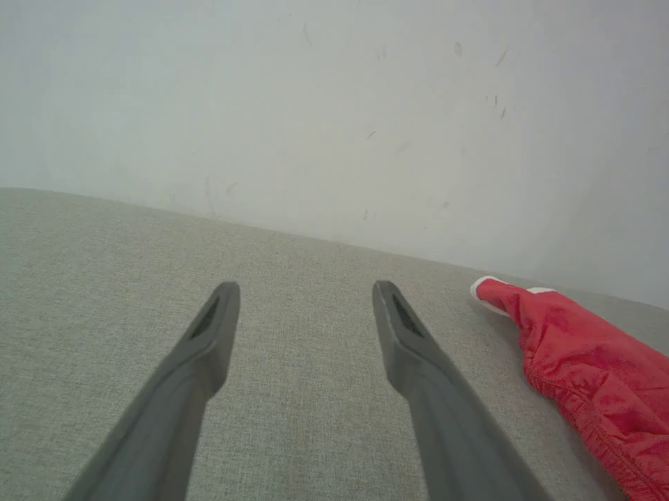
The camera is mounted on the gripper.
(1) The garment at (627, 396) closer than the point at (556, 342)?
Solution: Yes
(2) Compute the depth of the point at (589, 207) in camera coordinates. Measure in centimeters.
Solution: 59.5
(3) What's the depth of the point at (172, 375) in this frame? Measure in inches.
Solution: 2.7
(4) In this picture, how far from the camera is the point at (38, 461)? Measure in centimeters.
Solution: 15.3
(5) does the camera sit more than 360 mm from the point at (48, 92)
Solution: Yes
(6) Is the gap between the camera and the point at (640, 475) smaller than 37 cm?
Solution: Yes
